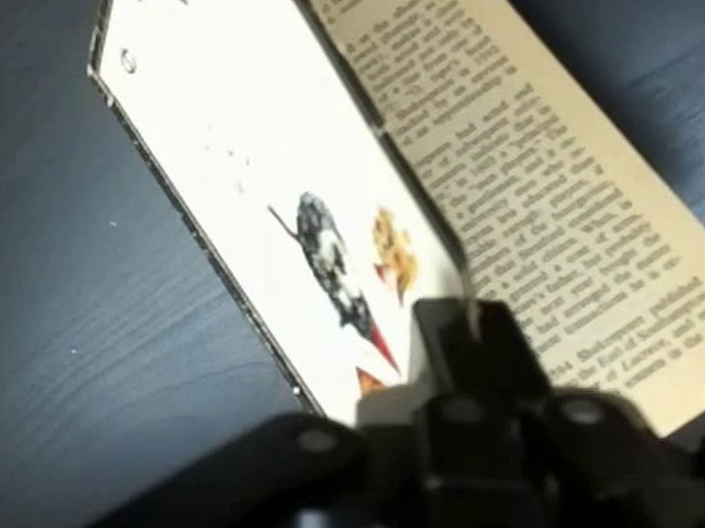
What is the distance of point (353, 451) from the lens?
121 millimetres

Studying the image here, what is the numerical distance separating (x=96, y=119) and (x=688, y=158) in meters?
0.193

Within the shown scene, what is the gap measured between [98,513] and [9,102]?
0.166m

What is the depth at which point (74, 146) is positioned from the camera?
353mm

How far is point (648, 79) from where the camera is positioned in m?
0.319

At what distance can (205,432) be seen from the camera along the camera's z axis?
38.4 centimetres

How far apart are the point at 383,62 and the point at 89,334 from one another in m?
0.153

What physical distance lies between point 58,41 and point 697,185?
0.696ft

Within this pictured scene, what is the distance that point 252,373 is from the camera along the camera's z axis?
0.373 metres

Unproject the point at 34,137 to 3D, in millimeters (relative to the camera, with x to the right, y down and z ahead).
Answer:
(-112, -45, 355)

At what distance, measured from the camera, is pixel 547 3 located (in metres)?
0.314

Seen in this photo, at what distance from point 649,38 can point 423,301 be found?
0.183 m

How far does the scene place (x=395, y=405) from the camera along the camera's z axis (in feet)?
0.486

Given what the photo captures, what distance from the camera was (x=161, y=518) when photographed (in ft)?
0.341

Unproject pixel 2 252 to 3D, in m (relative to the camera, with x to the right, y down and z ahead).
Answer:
(-0.130, -0.004, 0.372)

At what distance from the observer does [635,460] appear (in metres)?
0.119

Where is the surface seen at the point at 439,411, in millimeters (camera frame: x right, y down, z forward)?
(10, 18, 128)
